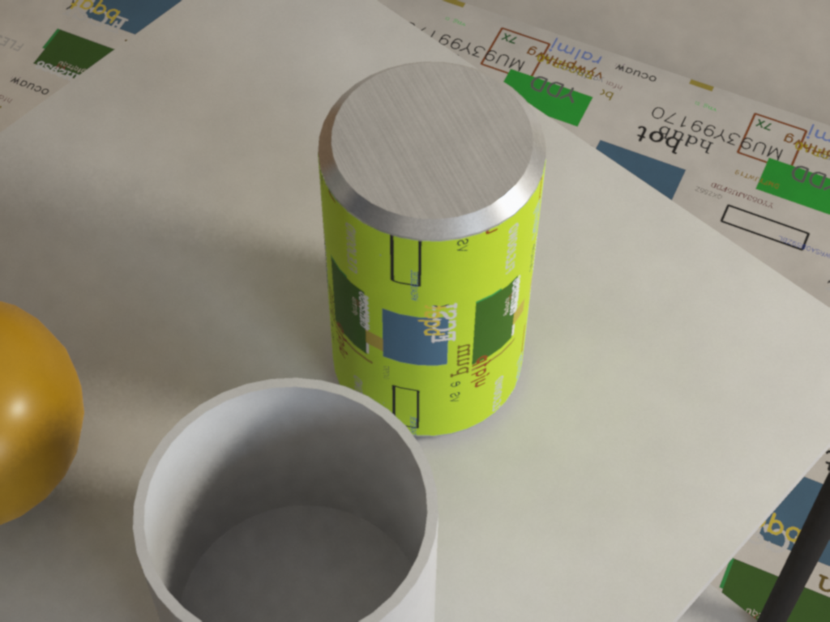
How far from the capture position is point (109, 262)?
22.77 inches

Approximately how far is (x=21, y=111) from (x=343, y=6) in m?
0.69

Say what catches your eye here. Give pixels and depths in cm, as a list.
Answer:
- can [430,240]: 44.0 cm

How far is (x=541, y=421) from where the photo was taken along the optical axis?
54.3 cm

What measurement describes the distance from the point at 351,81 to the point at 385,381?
16.4 cm

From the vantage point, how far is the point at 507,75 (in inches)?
51.32

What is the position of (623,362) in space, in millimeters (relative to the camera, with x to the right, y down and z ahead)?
(73, 18, 556)

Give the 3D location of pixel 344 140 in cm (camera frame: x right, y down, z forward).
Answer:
(-2.0, -4.9, 45.4)

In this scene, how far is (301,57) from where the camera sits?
2.079 ft

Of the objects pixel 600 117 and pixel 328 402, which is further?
pixel 600 117

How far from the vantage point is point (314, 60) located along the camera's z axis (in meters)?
0.63

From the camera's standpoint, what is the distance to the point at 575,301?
0.57m

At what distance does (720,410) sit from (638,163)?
72.8 centimetres

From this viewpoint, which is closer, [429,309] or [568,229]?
[429,309]

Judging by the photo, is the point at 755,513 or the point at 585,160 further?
the point at 585,160

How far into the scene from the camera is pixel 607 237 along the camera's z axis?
0.59 m

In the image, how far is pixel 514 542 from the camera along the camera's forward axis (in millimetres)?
518

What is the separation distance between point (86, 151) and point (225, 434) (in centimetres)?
18.4
